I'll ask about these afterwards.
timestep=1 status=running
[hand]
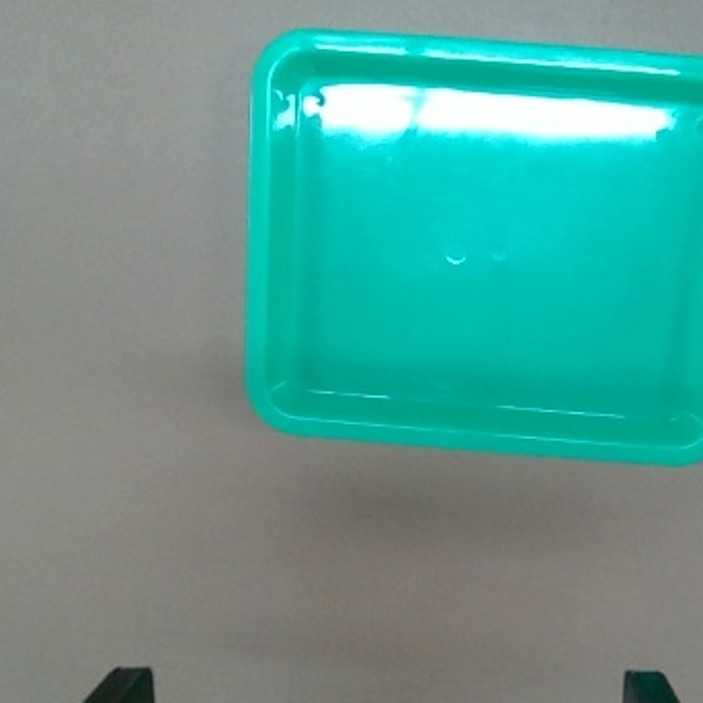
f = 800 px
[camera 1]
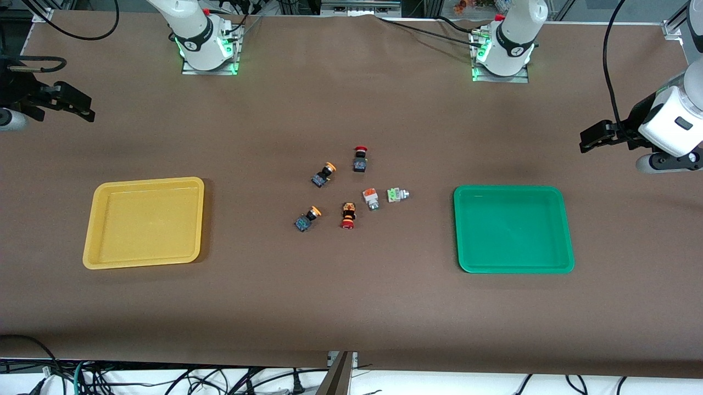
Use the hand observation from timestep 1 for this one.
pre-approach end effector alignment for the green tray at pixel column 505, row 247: Right: 54mm, up: 125mm.
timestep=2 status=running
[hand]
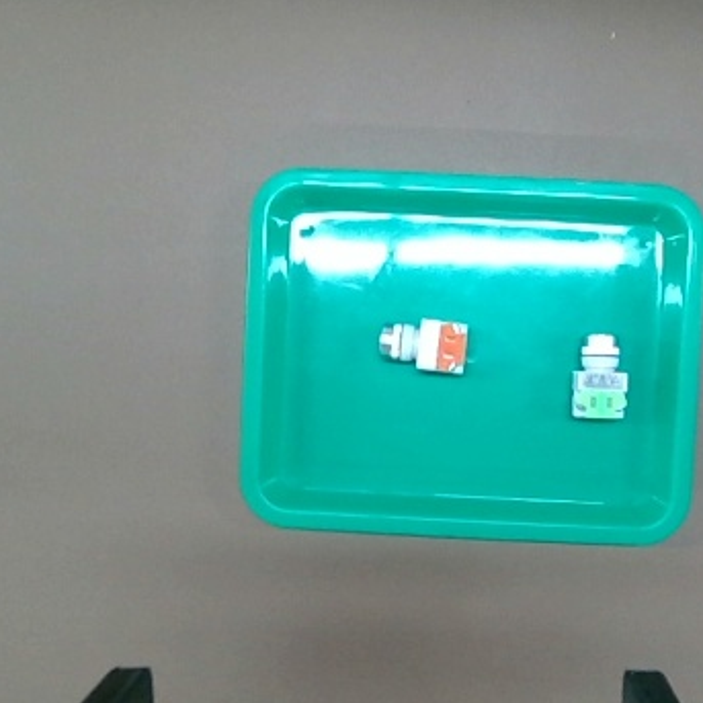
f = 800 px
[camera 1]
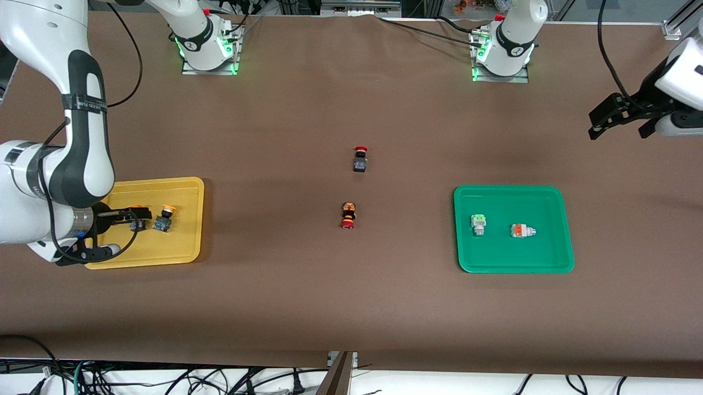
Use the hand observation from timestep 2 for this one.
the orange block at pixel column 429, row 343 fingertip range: 435mm.
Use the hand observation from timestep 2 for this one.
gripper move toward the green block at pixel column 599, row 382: Right: 125mm, up: 30mm, forward: 420mm.
